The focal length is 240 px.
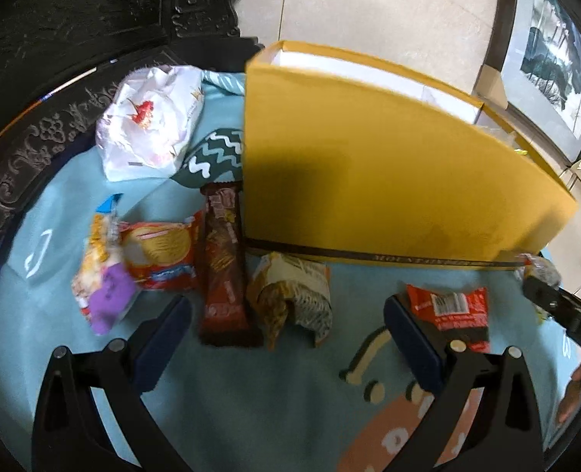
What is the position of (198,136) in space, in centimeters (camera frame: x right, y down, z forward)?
(-10.8, -11.6, 24.5)

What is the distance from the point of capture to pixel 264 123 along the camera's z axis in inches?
3.53

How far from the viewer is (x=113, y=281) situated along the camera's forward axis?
0.09 metres

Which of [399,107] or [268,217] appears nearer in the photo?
[399,107]

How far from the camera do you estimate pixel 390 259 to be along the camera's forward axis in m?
0.16

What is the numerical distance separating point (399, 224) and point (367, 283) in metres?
0.05

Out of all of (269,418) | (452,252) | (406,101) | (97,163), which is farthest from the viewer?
(97,163)

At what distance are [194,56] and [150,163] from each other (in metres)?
0.30

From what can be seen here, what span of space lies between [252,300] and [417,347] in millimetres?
81

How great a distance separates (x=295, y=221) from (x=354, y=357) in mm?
90

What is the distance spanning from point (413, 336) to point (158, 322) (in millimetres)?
100

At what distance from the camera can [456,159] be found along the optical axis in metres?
0.09

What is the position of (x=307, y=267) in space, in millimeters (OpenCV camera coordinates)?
(10, 17, 130)

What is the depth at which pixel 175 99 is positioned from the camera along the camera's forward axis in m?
0.21

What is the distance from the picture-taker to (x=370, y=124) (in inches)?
3.38

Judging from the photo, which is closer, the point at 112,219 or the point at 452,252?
the point at 112,219

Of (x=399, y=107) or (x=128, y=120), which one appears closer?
(x=399, y=107)

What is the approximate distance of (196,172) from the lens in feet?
0.67

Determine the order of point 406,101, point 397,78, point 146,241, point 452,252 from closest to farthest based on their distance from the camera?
point 406,101, point 146,241, point 452,252, point 397,78

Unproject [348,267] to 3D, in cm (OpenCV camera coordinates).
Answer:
(4.1, 2.3, 16.6)

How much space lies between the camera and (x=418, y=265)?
16.9 centimetres

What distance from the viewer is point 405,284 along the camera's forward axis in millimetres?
162

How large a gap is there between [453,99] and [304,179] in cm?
31.4
